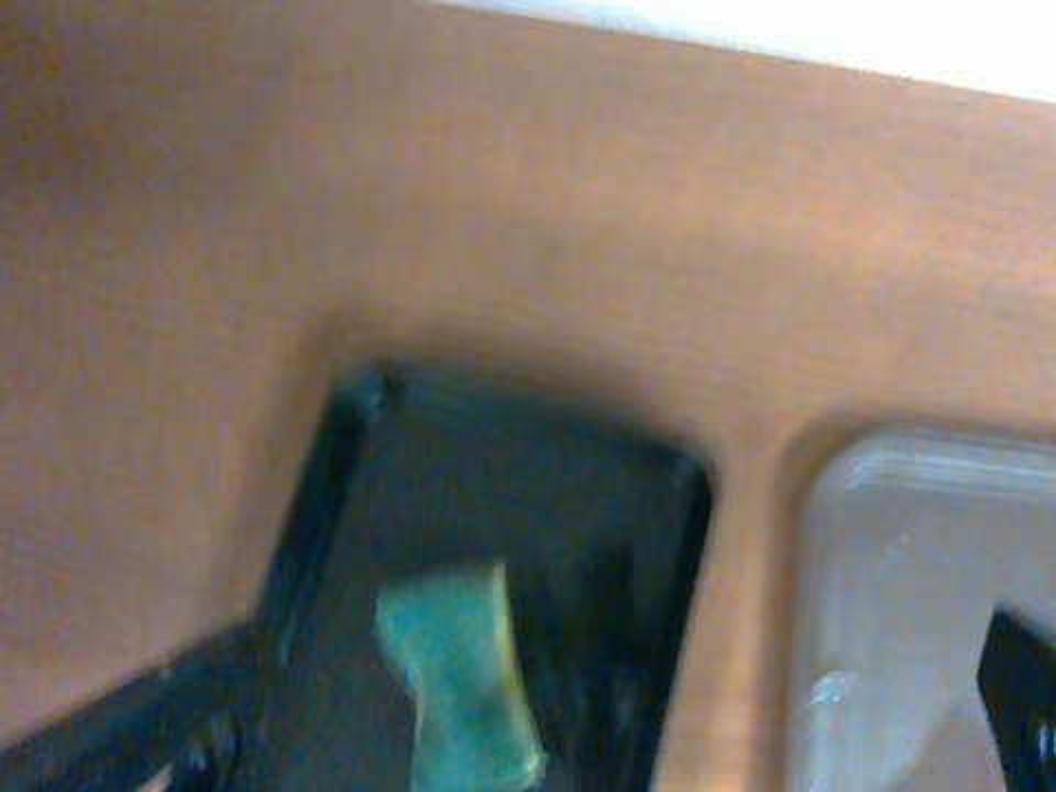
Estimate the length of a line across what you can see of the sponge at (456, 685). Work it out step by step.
Physical span ≈ 5.4 cm
Edges: (410, 696), (519, 672)
Span in pixels = √((519 − 410)² + (696 − 672)²) = 112 px
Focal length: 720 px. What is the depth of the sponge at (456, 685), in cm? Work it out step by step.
Distance = focal length × physical span ÷ span in pixels = 720 × 5.4 ÷ 112 = 34.7 cm
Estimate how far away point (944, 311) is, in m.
0.433
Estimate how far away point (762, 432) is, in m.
0.406
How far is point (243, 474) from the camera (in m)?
0.388
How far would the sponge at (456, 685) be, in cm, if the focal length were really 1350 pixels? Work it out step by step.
Distance = focal length × physical span ÷ span in pixels = 1350 × 5.4 ÷ 112 = 65.1 cm
